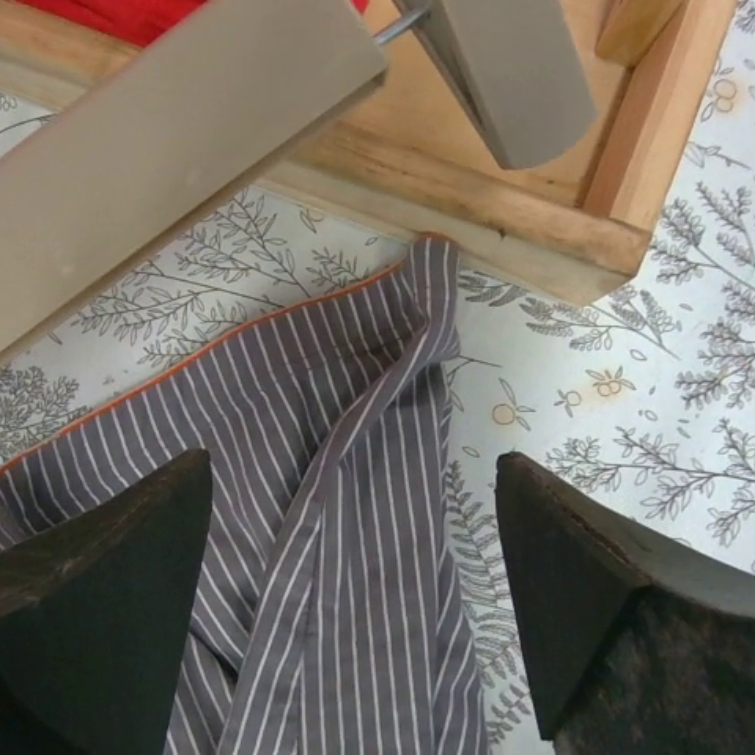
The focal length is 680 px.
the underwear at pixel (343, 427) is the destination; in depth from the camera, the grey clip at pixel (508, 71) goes farther
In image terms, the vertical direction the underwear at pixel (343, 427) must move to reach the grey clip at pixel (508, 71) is up.
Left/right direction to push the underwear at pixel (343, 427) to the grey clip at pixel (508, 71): right.
